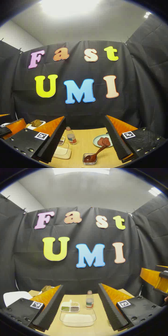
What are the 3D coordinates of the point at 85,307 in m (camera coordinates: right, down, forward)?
(0.027, 0.553, 0.479)

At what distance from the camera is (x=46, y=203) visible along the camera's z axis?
73.39 inches

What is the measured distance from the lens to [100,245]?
3.110ft

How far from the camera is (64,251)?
0.90 m

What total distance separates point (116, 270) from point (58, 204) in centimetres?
282.5

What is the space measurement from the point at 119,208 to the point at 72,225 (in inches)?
85.63

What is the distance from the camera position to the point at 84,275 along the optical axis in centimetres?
89.3

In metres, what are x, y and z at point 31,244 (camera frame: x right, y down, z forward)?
(-0.721, -0.121, 0.846)

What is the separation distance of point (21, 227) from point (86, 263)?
4.114 feet

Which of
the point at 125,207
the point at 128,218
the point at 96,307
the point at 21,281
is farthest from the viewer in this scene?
the point at 125,207

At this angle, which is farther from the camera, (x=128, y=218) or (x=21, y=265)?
(x=128, y=218)

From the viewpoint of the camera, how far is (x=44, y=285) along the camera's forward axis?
80.6 centimetres

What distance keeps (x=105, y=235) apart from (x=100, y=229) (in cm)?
12.3

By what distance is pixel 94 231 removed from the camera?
965mm

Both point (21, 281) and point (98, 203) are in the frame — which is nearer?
point (21, 281)

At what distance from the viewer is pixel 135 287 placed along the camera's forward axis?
0.65 m

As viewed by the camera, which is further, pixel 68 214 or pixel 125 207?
pixel 125 207

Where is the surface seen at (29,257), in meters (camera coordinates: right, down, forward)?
(-0.739, 0.079, 0.819)

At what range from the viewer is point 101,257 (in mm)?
932

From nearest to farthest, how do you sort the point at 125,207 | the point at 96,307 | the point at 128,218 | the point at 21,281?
the point at 96,307
the point at 21,281
the point at 128,218
the point at 125,207

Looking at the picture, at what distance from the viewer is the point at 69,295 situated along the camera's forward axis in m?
0.76

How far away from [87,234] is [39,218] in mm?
820

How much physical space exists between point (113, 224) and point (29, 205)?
7.307 ft
